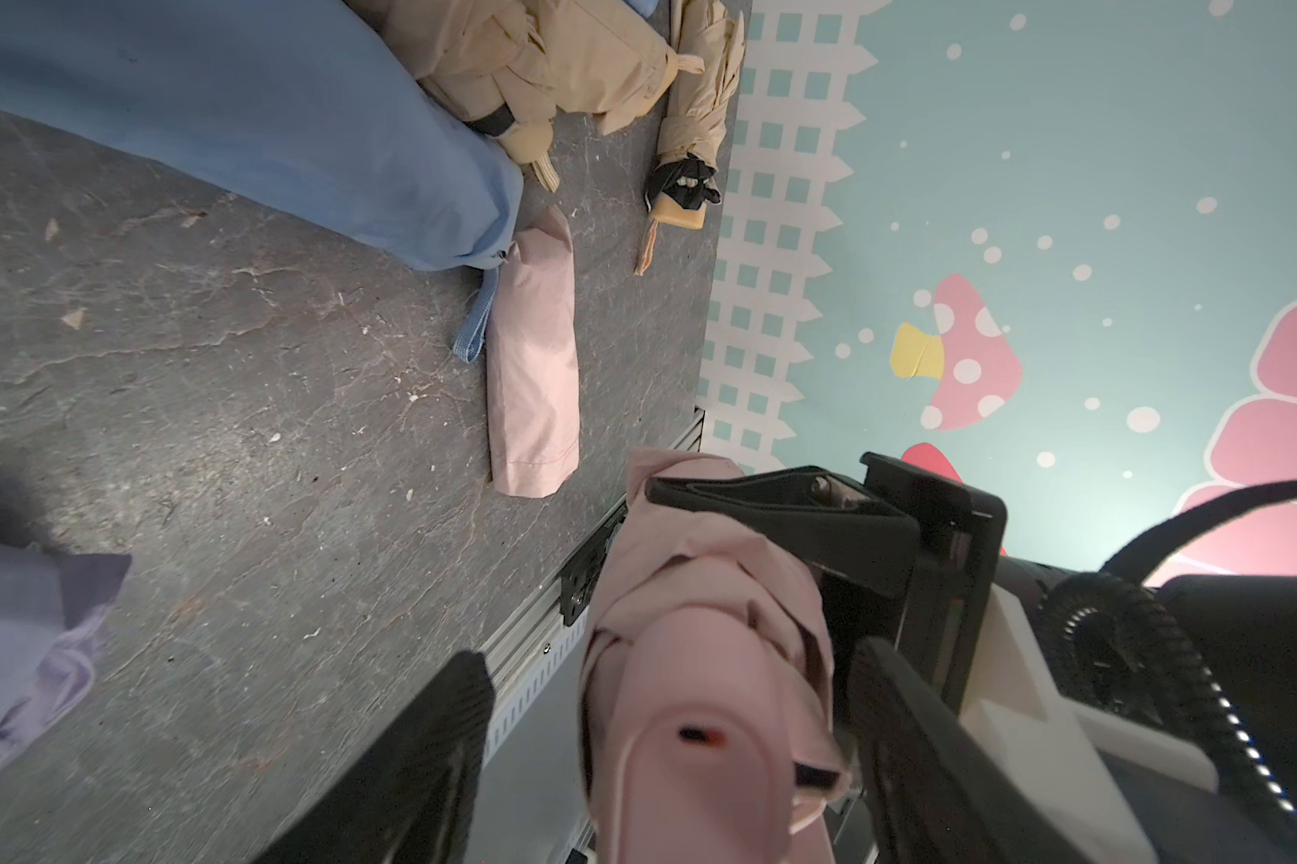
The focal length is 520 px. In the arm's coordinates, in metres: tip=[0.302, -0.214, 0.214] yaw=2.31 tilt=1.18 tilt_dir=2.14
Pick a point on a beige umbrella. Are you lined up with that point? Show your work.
Beige umbrella: at (681, 188)
Going straight down, the gripper lands at: (65, 412)
Offset right in the picture: about 0.406 m
Offset up in the picture: about -0.041 m (measured parallel to the ground, though from here the point appears above the landing spot)
Picture right, in the arm's axes = (cos(yaw), sin(yaw)) = (cos(2.31), sin(2.31)) = (-0.674, 0.739)
Picture up, in the arm's axes = (-sin(yaw), cos(yaw)) = (-0.739, -0.674)
Move = offset right * picture right + offset up * picture up = 0.406 * (-0.674, 0.739) + (-0.041) * (-0.739, -0.674) = (-0.243, 0.328) m
Goal = tip + move = (0.302, -0.214) + (-0.243, 0.328) = (0.059, 0.114) m
Length of the move = sqrt((-0.243)^2 + 0.328^2) = 0.408 m
Lined up (within 0.02 m)? 0.408 >= 0.02, so no
